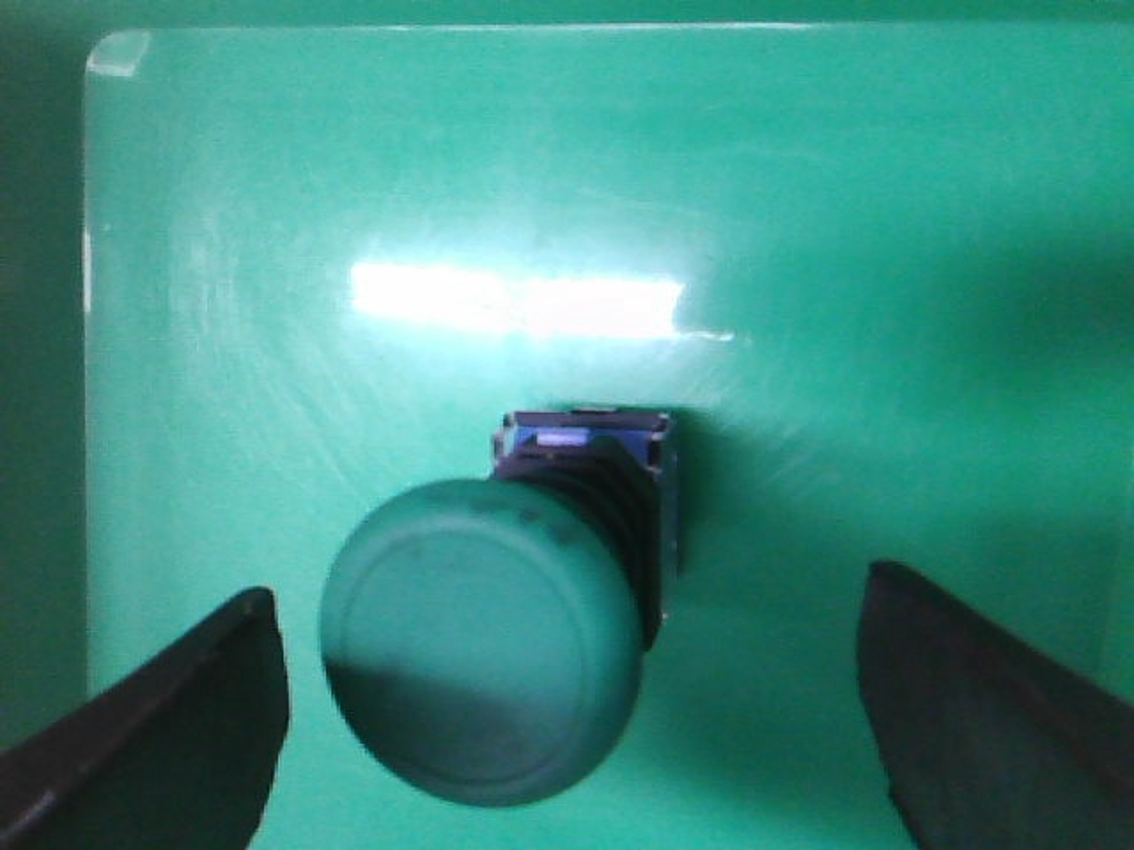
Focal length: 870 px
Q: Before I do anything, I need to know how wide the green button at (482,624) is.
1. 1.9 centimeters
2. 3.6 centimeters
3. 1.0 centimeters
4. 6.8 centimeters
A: 2
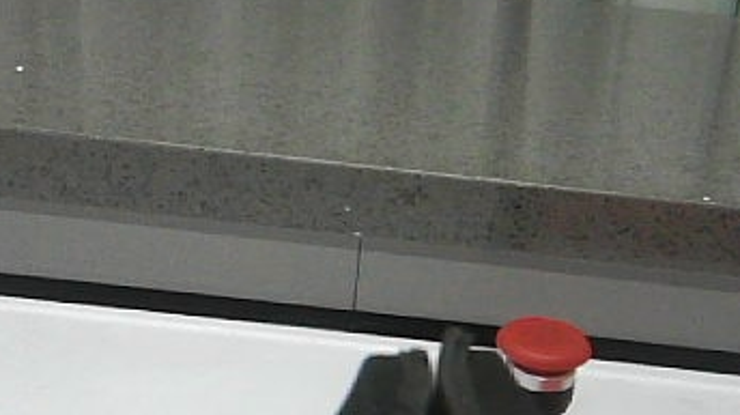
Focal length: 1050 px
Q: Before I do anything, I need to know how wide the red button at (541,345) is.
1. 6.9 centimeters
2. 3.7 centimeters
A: 2
